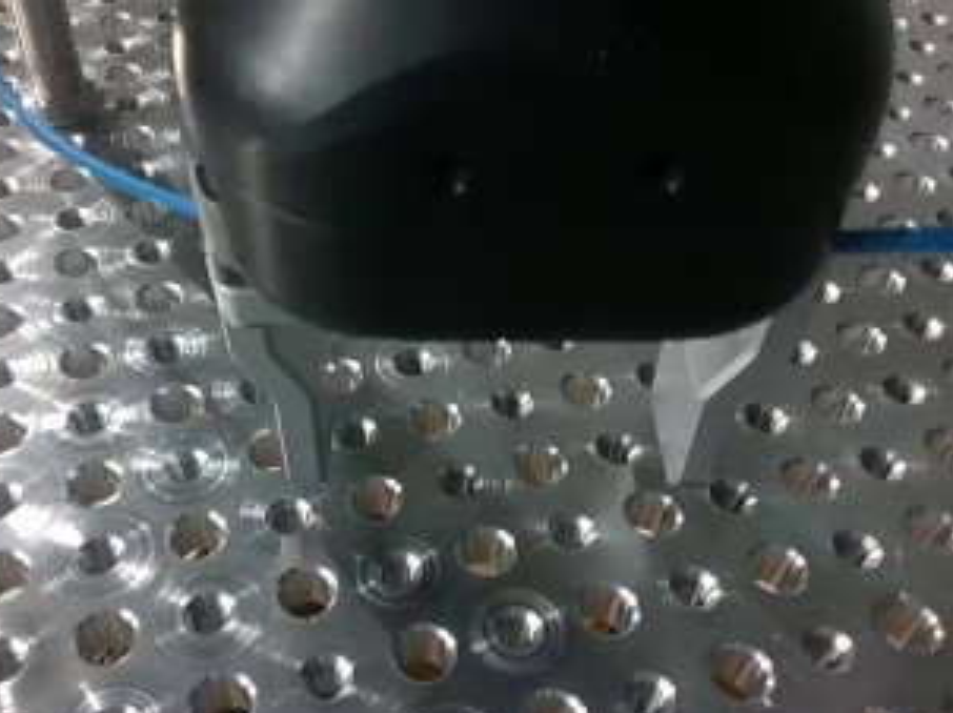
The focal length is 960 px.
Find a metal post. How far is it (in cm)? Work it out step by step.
Position in the image: (67, 96)
Opposite edges: (25, 67), (73, 51)
Apparent size = sqrt((73 - 25)^2 + (67 - 51)^2) = 51 px
Actual size: about 1.1 cm
Depth = focal length * actual size / apparent size = 960 * 1.1 / 51 = 20.7 cm
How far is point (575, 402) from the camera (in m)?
0.173
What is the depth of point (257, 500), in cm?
15.4
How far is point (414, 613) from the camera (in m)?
0.141
